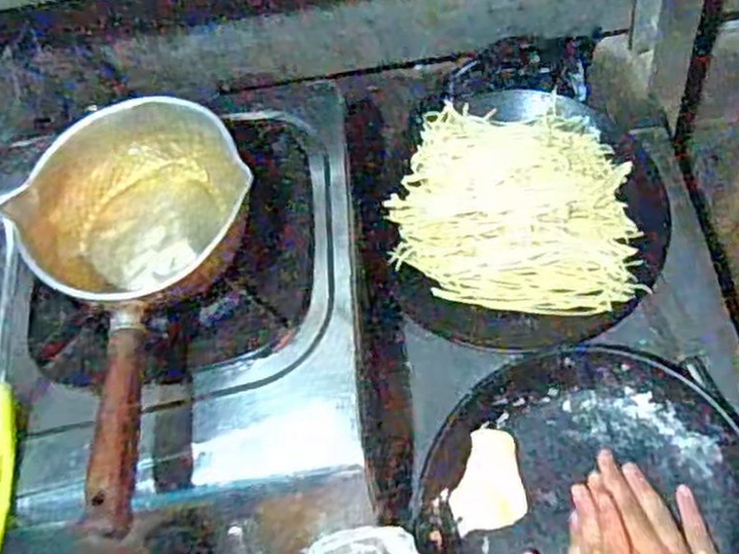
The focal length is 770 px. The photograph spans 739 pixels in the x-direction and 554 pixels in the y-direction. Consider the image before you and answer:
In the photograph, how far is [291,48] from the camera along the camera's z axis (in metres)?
0.756

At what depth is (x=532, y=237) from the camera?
2.248ft

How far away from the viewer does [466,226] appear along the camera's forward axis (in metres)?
0.701

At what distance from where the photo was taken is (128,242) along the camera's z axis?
0.605 metres

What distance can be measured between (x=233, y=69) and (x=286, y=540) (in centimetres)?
43.0

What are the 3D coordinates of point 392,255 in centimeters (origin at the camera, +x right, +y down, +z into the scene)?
(2.2, -2.1, 70.4)

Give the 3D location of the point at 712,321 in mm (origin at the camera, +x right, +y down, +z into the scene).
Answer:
(292, 39, 647)

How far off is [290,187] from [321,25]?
8.14 inches

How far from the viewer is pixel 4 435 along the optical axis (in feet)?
1.879

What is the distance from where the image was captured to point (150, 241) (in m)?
0.600

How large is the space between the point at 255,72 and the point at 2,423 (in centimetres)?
37.6

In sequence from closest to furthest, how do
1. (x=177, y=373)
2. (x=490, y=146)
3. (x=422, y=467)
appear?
1. (x=177, y=373)
2. (x=422, y=467)
3. (x=490, y=146)

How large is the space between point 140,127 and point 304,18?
0.686 feet

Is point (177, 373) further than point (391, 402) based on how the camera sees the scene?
No

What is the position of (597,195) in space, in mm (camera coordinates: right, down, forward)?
(206, -73, 682)

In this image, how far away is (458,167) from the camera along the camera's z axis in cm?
71.5

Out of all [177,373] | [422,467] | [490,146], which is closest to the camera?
[177,373]

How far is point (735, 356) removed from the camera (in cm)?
62.9

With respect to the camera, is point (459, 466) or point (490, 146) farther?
point (490, 146)

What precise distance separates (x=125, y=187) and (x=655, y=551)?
1.565 ft

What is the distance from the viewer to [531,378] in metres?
0.633

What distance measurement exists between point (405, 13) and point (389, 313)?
0.974 ft

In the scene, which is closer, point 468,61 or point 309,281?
point 309,281
